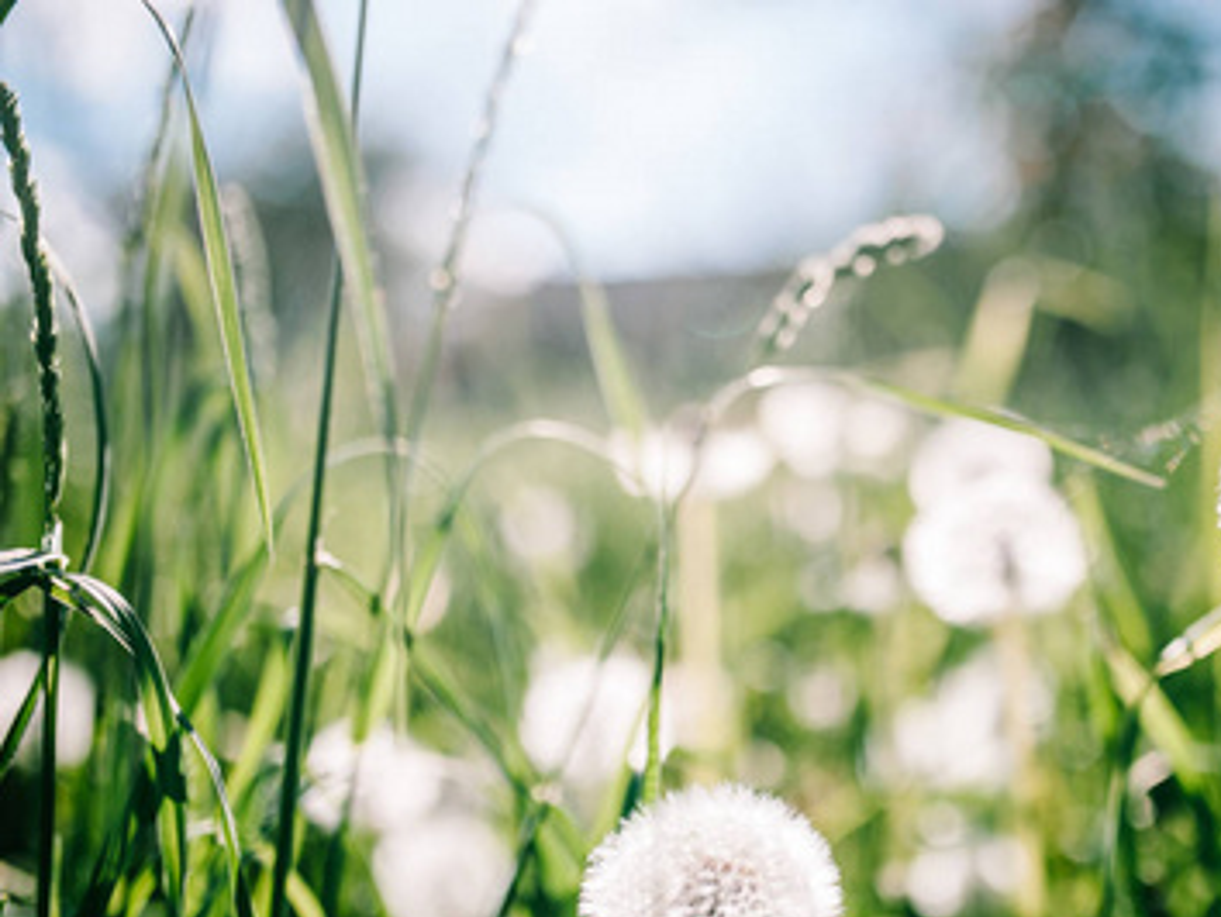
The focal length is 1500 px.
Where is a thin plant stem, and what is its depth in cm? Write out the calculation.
Position in the image: (657, 663)
Edge pixels: (650, 801), (667, 508)
Apparent span = √((667 − 650)² + (801 − 508)²) = 293 px
True span ≈ 4.5 cm
Depth = focal length × true span / apparent span = 1500 × 4.5 / 293 = 23.0 cm
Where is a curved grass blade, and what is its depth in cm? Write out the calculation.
Position in the image: (929, 408)
Edge pixels: (729, 384), (1164, 480)
Apparent span = √((1164 − 729)² + (480 − 384)²) = 445 px
True span ≈ 7.5 cm
Depth = focal length × true span / apparent span = 1500 × 7.5 / 445 = 25.3 cm
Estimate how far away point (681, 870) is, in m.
0.216
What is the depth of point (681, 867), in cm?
21.7
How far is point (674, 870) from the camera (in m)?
0.215
